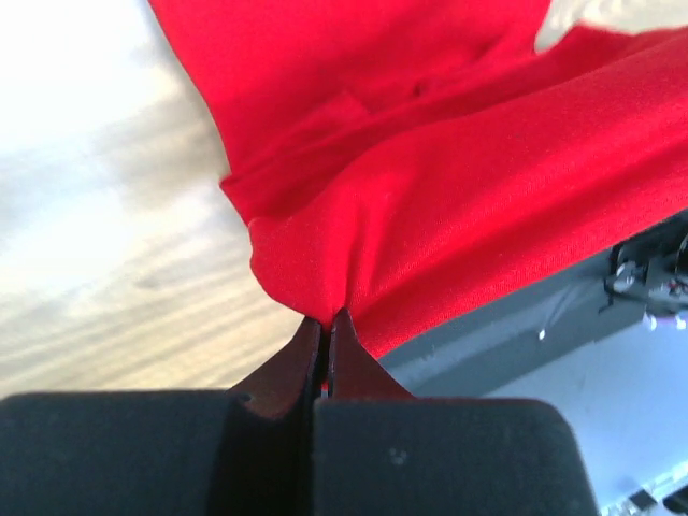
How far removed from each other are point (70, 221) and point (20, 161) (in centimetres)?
3.6

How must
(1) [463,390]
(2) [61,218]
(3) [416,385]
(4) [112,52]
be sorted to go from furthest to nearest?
1. (1) [463,390]
2. (3) [416,385]
3. (2) [61,218]
4. (4) [112,52]

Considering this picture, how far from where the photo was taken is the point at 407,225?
14.4 cm

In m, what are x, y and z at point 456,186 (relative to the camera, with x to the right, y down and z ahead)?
(0.038, -0.027, 0.145)

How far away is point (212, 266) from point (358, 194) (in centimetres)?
14.7

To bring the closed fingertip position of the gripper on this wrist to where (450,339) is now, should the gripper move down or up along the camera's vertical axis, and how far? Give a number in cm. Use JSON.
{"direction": "down", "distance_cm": 4.9}

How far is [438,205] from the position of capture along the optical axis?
14.4 cm

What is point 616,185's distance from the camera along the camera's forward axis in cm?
15.3

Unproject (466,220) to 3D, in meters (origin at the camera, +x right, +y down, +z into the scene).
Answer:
(0.040, -0.014, 0.141)

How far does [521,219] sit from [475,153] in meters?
0.03

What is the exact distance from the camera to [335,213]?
14.2 cm

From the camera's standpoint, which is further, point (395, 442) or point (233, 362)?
point (233, 362)

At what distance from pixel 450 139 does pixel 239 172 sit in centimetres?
12.3

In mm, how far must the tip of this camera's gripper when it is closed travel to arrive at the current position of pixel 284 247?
28

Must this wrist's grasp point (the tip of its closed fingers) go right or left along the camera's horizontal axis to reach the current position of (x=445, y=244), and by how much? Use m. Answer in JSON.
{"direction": "right", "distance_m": 0.039}

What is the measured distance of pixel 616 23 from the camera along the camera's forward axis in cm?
28.6

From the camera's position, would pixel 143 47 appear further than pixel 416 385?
No

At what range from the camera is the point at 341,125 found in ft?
0.78

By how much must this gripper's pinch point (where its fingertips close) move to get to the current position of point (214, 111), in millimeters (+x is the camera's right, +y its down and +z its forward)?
(-62, -95, 65)

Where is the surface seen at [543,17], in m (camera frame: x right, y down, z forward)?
(0.122, -0.154, 0.260)

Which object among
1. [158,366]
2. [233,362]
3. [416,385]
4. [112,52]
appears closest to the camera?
[112,52]

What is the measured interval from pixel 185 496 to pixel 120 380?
0.29 m

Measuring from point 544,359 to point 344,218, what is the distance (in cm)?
36.8

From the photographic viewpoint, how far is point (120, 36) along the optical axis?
0.20 meters

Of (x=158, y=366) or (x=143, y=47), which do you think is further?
(x=158, y=366)

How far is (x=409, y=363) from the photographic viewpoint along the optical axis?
0.36 metres

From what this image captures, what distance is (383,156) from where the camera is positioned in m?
0.16
